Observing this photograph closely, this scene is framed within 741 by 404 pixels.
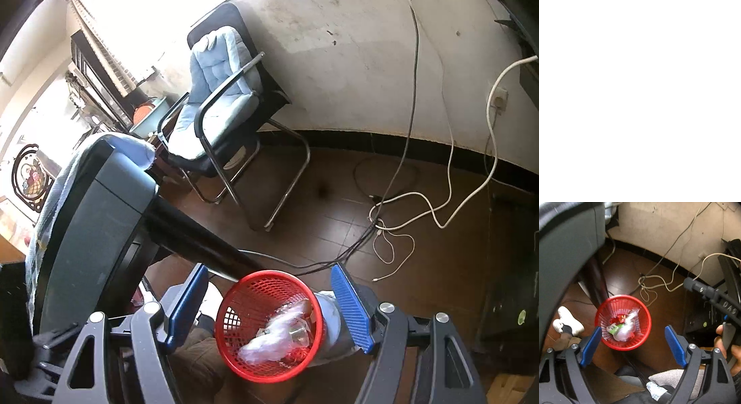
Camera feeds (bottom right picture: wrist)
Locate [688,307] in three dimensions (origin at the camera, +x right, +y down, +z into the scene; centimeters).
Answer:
(53.6, 4.6, 94.9)

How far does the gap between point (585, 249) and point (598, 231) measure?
0.126 ft

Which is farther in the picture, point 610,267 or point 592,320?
point 610,267

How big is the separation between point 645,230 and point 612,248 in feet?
1.530

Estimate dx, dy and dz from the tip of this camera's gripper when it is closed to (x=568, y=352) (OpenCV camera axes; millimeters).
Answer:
(-52, 10, -75)

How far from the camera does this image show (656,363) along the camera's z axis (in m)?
0.692

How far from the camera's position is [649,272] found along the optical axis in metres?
0.969

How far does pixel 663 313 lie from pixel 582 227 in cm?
85.7

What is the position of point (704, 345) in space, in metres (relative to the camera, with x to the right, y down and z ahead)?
(0.652, 0.428, 0.728)

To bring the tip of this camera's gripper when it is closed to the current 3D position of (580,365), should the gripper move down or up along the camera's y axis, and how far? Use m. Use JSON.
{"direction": "down", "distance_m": 0.017}

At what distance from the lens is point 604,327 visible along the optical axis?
0.382 m

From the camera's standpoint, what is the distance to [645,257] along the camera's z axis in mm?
1034

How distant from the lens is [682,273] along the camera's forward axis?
3.407 feet

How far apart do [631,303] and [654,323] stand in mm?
468

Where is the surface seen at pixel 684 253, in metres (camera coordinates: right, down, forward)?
(0.460, -0.493, 0.801)

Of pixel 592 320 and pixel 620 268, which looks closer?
pixel 592 320

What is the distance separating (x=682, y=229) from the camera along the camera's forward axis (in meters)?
0.581

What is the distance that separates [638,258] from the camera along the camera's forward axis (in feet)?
3.314

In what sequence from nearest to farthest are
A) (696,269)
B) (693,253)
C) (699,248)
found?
1. (699,248)
2. (693,253)
3. (696,269)

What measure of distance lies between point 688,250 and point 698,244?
0.124m

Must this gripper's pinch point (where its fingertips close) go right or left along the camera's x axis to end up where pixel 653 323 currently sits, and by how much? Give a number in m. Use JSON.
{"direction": "right", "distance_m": 0.129}

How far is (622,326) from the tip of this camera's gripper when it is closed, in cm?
31.2

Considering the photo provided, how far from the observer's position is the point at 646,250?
93.5cm

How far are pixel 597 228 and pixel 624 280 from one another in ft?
2.572

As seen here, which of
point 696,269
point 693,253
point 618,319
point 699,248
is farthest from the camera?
point 696,269

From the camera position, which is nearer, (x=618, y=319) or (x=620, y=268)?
(x=618, y=319)

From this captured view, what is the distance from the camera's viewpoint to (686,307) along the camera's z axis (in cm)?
94.2
